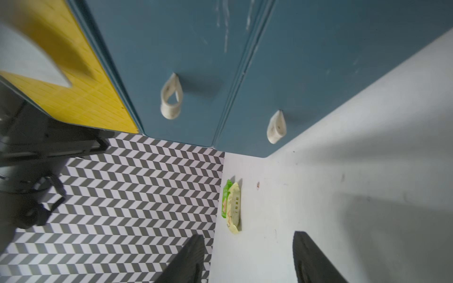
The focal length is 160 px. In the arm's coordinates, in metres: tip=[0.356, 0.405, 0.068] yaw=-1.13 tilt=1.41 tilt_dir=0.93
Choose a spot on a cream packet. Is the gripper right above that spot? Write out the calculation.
Cream packet: at (233, 208)
Spot straight below the gripper: (319, 240)
Offset right in the image ≈ -0.161 m
Offset up in the image ≈ 0.055 m
Image right, in the arm's axes = (cos(yaw), sin(yaw)) = (cos(-1.13), sin(-1.13)) = (0.427, -0.904)
Image up, in the arm's axes = (-sin(yaw), cos(yaw)) = (0.904, 0.427)
Move = offset right · image right + offset up · image up = -0.161 · (0.427, -0.904) + 0.055 · (0.904, 0.427) = (-0.019, 0.169) m
Target = tip + move = (0.356, 0.405) + (-0.019, 0.169) = (0.337, 0.574) m
Length of the move = √((-0.019)² + 0.169²) = 0.170 m
Lined up (within 0.02 m)? 0.170 ≥ 0.02, so no
